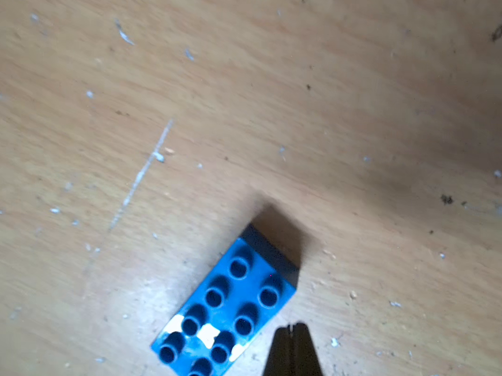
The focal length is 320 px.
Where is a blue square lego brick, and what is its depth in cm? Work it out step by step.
Position in the image: (250, 283)
Opposite edges: (198, 287), (254, 336)
Span in pixels = √((254 - 198)² + (336 - 287)²) = 74 px
True span ≈ 2.9 cm
Depth = focal length · true span / span in pixels = 320 · 2.9 / 74 = 12.5 cm
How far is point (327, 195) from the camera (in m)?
0.139
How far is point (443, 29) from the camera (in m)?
0.128
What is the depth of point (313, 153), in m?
0.138
